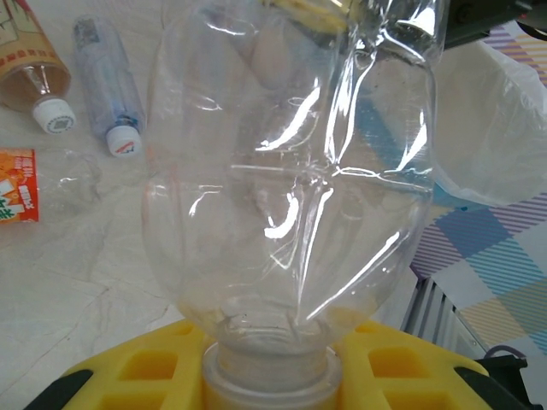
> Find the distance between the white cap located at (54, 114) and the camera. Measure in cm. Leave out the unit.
30
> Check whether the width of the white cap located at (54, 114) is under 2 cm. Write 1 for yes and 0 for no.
0
